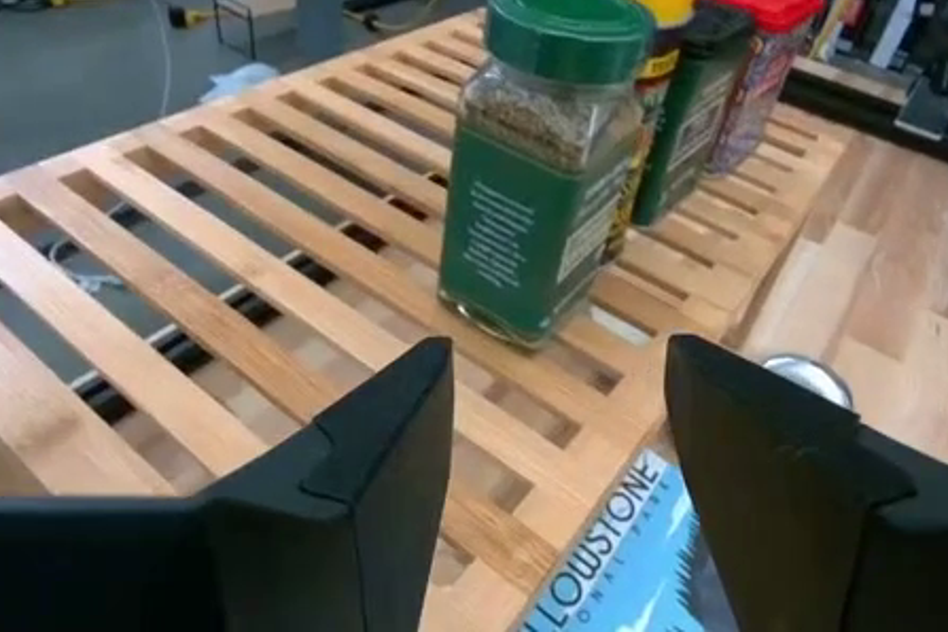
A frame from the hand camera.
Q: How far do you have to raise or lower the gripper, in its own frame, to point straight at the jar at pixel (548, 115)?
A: up 2.9 cm
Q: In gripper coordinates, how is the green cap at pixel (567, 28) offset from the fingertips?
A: right 0.9 cm, up 5.0 cm, forward 8.0 cm
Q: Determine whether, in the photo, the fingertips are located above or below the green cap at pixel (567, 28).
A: below
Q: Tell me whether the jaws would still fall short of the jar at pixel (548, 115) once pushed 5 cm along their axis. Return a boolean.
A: true
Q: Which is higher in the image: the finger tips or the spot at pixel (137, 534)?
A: the finger tips
